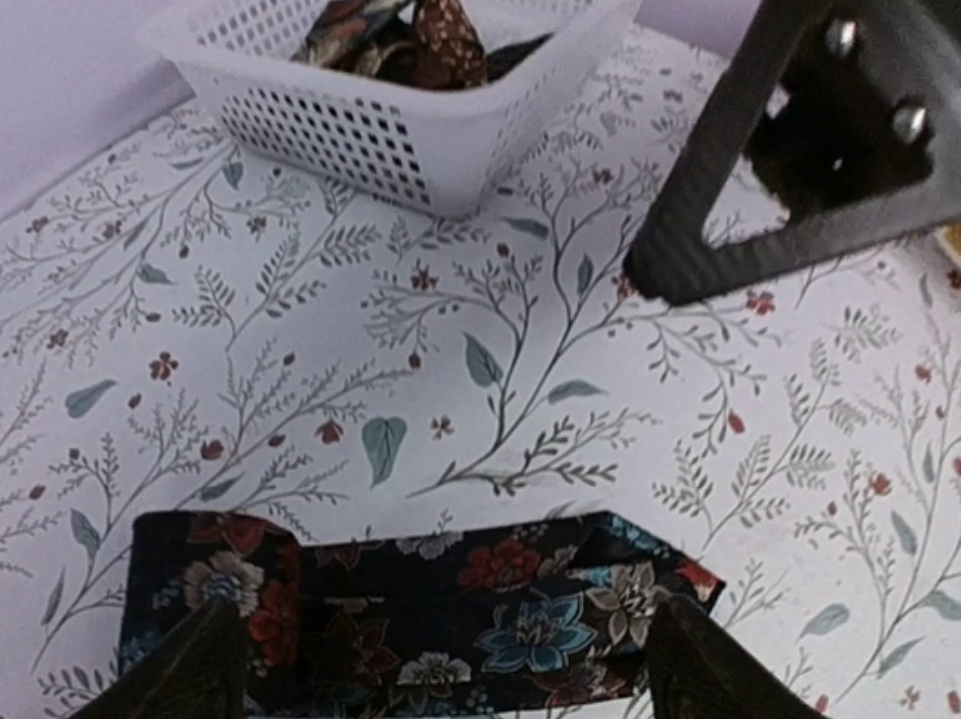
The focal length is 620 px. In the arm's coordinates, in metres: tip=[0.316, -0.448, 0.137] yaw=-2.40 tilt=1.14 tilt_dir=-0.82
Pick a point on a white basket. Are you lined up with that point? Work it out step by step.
White basket: at (427, 149)
Where the gripper would land, going straight down: (457, 695)
Error right in the image ≈ -0.010 m
Error up in the image ≈ 0.225 m
Image right, in the arm's axes = (cos(yaw), sin(yaw)) = (cos(-2.40), sin(-2.40)) = (-0.737, -0.675)
Image up, in the arm's axes = (-sin(yaw), cos(yaw)) = (0.675, -0.737)
Move = error right × image right + error up × image up = -0.010 × (-0.737, -0.675) + 0.225 × (0.675, -0.737) = (0.159, -0.159) m
Goal = tip + move = (0.316, -0.448) + (0.159, -0.159) = (0.475, -0.607) m
Distance to move = √(0.159² + (-0.159)²) = 0.225 m
Lined up (within 0.02 m)? 0.225 ≥ 0.02, so no
